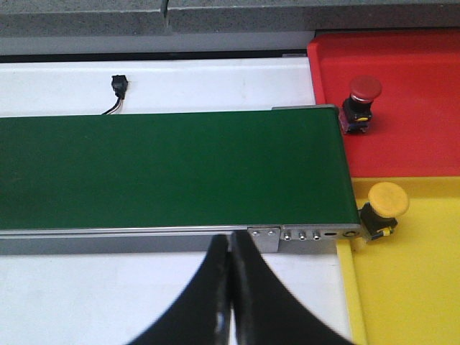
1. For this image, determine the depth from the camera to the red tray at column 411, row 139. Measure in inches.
18.6 inches.
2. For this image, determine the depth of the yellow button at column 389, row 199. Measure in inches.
13.6 inches.
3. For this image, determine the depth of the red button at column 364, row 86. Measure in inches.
16.8 inches.
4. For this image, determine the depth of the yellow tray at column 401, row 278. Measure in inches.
14.8 inches.
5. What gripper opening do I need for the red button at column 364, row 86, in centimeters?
3.5 centimeters.
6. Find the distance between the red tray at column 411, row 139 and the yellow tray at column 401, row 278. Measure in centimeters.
19.1 centimeters.
